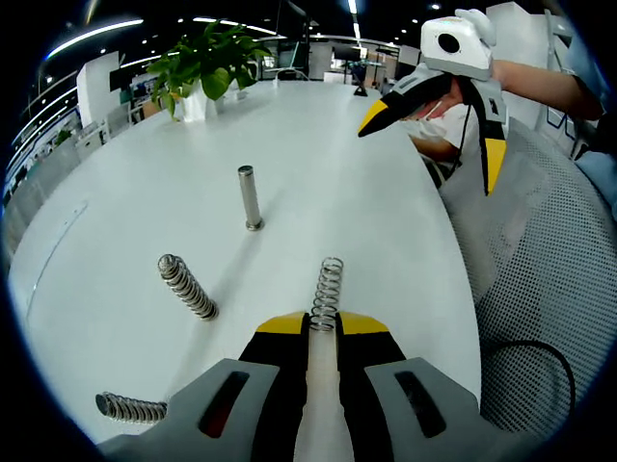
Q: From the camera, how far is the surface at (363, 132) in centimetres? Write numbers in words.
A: Twenty-one centimetres.
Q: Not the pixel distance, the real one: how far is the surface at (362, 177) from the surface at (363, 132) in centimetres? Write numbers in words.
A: Six centimetres.
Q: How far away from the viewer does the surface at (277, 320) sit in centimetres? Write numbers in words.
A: Ten centimetres.
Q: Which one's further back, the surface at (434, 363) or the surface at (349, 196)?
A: The surface at (349, 196).
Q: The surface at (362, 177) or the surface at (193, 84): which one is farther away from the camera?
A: The surface at (193, 84).
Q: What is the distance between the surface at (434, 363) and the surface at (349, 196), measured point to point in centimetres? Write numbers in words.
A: Eighteen centimetres.
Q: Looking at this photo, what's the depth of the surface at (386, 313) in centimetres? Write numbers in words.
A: Thirteen centimetres.
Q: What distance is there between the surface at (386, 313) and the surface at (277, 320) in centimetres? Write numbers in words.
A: Eight centimetres.
